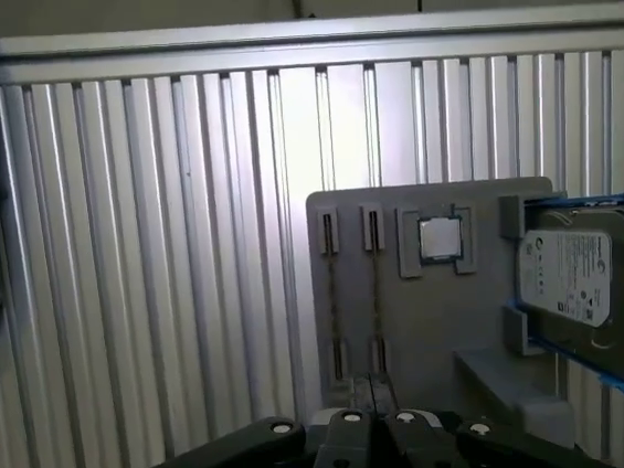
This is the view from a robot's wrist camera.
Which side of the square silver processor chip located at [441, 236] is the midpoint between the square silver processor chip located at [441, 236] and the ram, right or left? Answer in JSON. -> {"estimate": "left"}
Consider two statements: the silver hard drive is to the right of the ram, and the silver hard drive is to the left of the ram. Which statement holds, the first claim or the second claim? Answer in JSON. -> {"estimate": "the first claim"}
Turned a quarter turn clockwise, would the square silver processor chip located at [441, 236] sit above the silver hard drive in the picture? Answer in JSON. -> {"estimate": "yes"}
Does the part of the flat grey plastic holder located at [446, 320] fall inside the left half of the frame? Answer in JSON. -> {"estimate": "no"}
